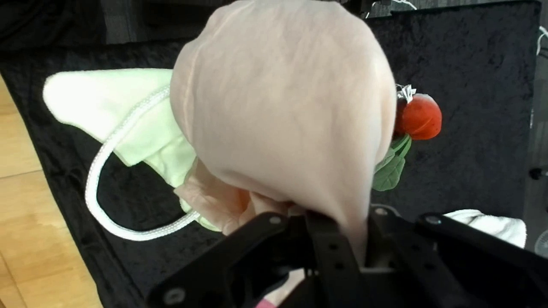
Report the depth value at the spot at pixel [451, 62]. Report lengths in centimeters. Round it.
58 centimeters
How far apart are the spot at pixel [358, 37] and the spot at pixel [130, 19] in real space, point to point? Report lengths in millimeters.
1279 millimeters
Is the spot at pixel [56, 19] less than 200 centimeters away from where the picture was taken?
yep
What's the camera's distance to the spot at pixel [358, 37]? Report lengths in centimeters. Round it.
13 centimeters
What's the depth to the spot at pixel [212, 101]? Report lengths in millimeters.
142 millimeters
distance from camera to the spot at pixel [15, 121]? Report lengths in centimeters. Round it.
40 centimeters
